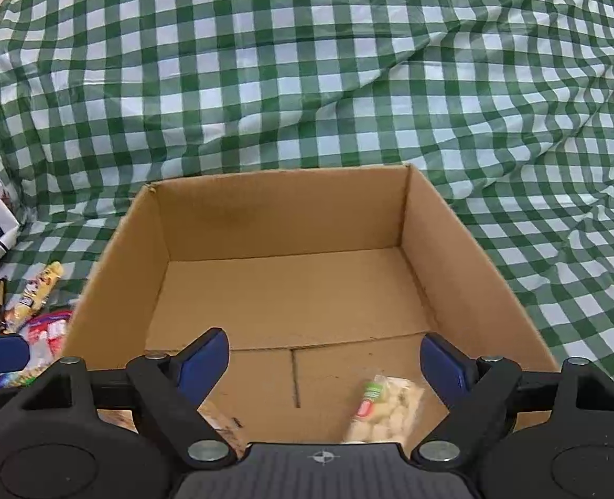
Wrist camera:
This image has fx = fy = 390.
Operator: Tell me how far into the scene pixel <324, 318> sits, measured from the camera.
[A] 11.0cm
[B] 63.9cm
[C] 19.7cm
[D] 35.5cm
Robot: D
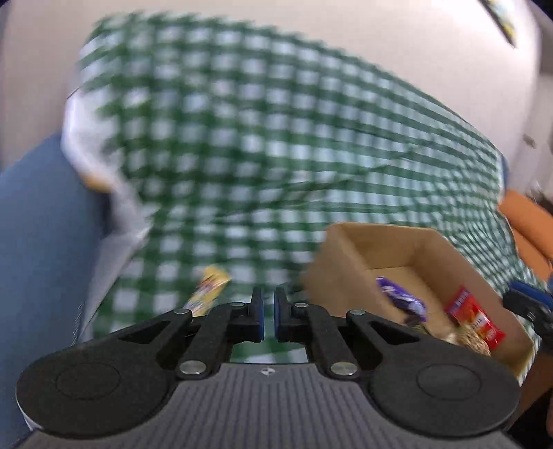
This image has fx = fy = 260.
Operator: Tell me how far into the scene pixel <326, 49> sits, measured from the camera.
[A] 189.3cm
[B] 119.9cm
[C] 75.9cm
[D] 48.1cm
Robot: D
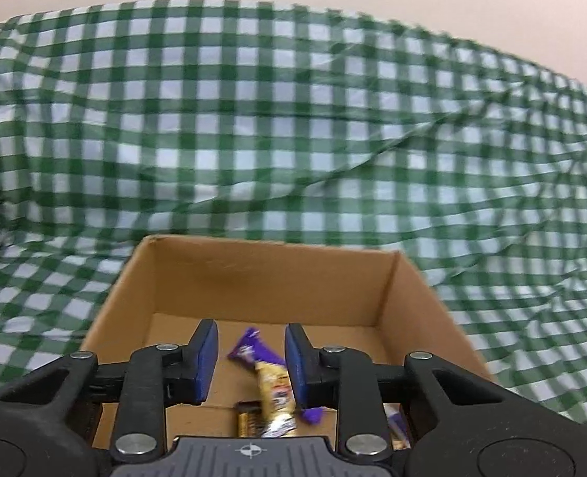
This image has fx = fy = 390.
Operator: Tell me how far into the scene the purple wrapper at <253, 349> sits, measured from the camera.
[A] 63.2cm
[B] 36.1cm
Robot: B
